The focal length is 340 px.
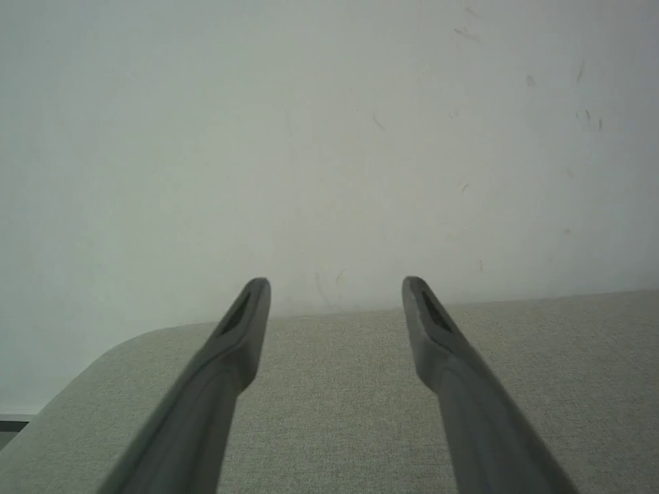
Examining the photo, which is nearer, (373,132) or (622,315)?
(622,315)

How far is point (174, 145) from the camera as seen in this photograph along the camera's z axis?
0.491 m

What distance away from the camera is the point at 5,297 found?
0.654 meters

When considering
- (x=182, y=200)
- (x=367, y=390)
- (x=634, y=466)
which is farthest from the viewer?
(x=182, y=200)

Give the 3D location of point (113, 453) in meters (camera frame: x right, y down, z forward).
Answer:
(-0.178, 0.170, 0.283)

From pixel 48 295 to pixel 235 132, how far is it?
49.4 cm

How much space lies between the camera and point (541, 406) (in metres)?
0.240

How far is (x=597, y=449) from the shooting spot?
0.665ft

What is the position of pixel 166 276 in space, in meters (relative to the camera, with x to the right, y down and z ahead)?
(-0.282, 0.051, 0.597)

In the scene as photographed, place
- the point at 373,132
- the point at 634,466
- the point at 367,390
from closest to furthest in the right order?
the point at 634,466, the point at 367,390, the point at 373,132

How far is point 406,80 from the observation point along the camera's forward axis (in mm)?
425

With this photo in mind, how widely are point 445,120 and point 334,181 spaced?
0.175 metres

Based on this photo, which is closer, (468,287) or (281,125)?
(281,125)

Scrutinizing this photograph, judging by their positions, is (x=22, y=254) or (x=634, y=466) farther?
(x=22, y=254)

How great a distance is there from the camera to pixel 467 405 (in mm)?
62

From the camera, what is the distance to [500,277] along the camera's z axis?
53.5 cm

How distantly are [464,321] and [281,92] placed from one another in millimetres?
367

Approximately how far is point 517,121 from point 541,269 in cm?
24.3

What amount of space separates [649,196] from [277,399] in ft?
1.898

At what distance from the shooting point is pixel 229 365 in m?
0.077

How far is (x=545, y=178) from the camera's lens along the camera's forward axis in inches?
18.14

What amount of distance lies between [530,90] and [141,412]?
57.3cm

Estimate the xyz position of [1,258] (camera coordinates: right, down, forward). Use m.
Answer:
(-0.591, 0.021, 0.612)
